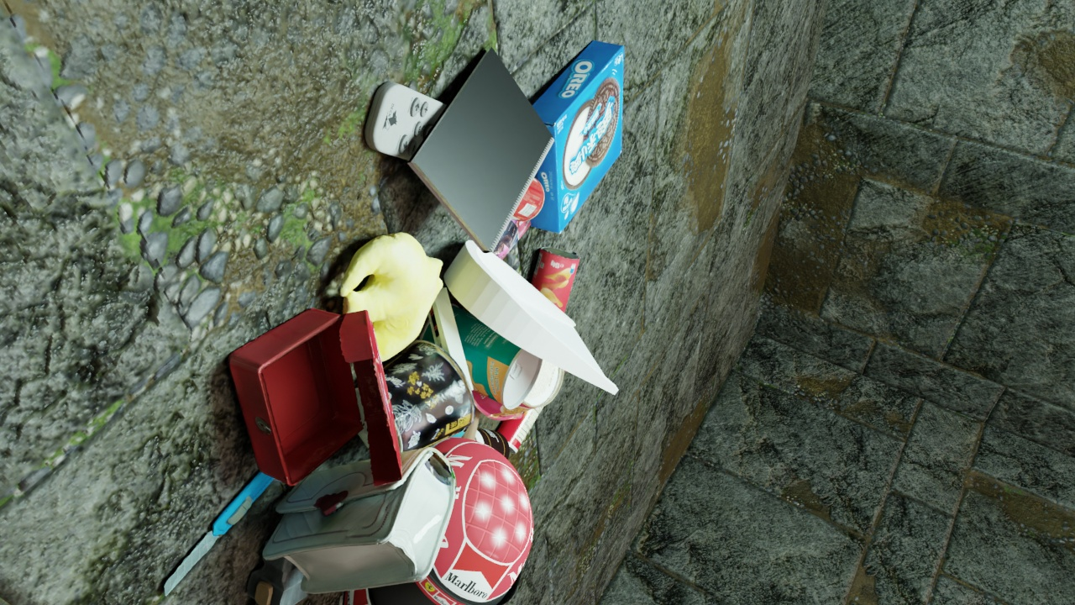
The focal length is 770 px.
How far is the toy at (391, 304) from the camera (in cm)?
90.9
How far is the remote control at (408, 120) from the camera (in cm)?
86.7
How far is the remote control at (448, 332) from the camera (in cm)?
100.7
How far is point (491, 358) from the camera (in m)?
1.022
